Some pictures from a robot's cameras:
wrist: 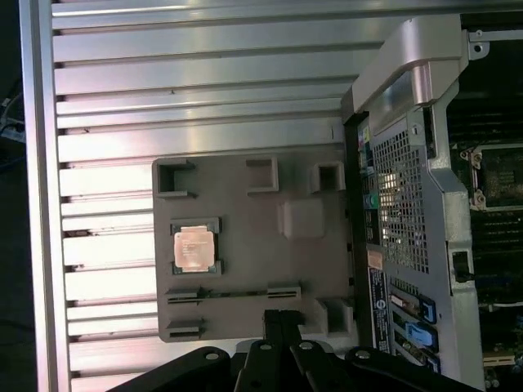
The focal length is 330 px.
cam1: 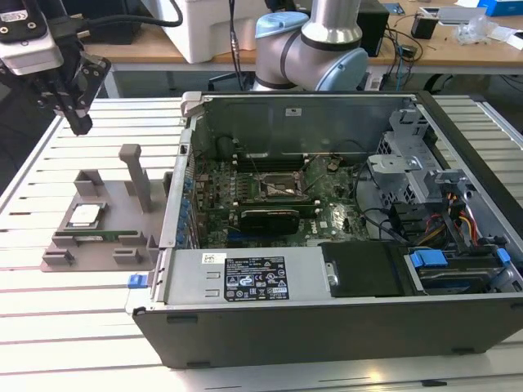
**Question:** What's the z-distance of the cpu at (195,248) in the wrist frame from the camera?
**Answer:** 35.0 centimeters

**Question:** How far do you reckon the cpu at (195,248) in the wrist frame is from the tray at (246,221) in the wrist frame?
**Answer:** 6.4 centimeters

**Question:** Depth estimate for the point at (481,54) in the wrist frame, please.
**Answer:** 21.7 centimeters

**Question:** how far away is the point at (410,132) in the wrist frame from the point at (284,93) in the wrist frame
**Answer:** 18.0 centimeters

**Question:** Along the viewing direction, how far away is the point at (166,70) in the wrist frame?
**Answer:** 38.0 centimeters

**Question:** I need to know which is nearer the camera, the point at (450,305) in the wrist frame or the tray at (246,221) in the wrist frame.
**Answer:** The point at (450,305) in the wrist frame

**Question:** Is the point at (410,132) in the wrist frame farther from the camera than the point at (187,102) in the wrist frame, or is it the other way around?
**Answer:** The point at (187,102) in the wrist frame

